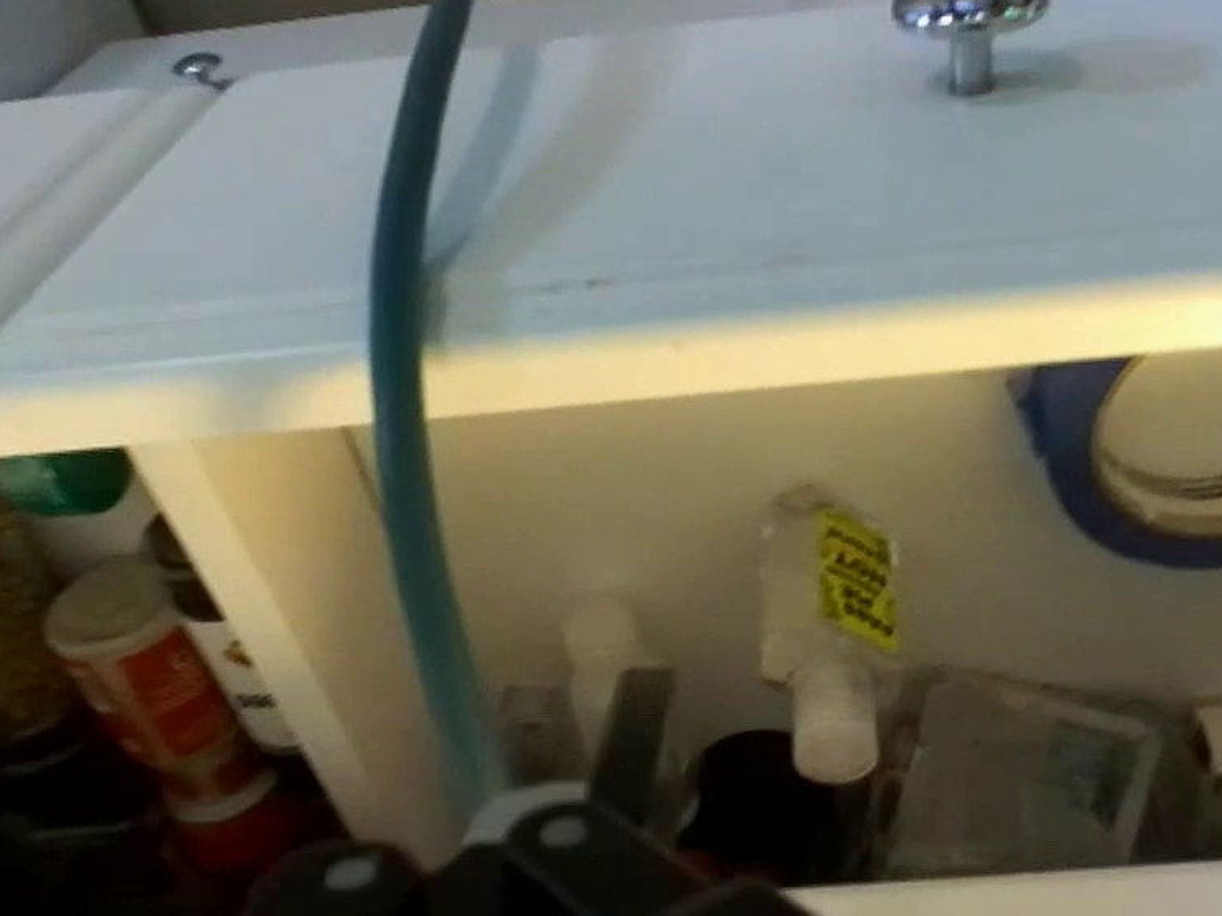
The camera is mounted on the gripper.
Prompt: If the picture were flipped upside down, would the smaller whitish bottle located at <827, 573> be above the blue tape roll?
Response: yes

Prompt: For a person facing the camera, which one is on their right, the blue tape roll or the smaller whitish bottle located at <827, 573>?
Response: the smaller whitish bottle

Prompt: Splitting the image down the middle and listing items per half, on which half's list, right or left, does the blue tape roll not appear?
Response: left

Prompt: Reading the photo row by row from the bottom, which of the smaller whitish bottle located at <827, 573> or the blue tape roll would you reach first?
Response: the smaller whitish bottle

